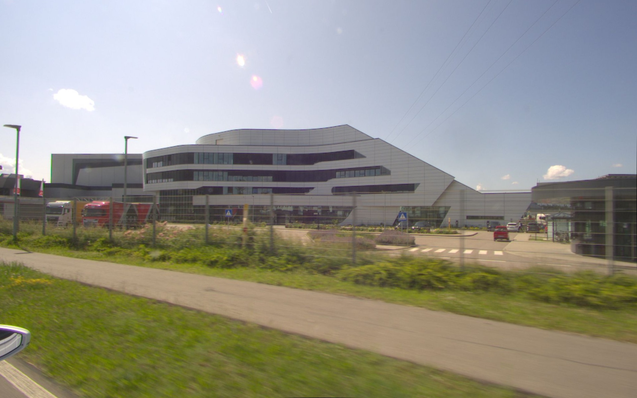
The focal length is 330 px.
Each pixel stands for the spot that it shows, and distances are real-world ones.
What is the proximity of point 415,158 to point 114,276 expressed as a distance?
214 ft

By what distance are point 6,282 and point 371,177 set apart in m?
68.7

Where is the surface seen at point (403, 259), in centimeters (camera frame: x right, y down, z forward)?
(194, 121, 749)

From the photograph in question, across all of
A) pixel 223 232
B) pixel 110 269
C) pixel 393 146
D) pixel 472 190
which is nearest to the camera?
pixel 110 269

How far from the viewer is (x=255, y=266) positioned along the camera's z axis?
28.8 ft

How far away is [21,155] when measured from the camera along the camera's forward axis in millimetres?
14908

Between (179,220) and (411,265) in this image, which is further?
(179,220)

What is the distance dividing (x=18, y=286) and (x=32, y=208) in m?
12.7

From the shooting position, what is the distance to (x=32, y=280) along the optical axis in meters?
6.18

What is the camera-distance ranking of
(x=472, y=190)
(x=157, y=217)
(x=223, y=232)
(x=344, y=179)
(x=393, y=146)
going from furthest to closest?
(x=344, y=179), (x=393, y=146), (x=472, y=190), (x=157, y=217), (x=223, y=232)

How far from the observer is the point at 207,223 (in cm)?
1048

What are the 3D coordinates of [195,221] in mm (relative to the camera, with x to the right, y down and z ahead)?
(-4044, 509, 10713)

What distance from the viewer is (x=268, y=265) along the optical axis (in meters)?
8.72

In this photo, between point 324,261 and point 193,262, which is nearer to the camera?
point 324,261

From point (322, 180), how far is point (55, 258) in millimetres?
69807

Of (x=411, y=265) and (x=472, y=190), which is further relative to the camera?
(x=472, y=190)

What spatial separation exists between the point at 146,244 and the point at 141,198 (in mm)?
1669

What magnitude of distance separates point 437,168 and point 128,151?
58.7 metres

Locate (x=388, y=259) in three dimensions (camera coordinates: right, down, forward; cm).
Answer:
(167, 126, 782)

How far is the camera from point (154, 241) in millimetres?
11618

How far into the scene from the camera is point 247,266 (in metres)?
8.81

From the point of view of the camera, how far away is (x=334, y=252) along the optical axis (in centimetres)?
949

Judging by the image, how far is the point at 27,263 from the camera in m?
9.24
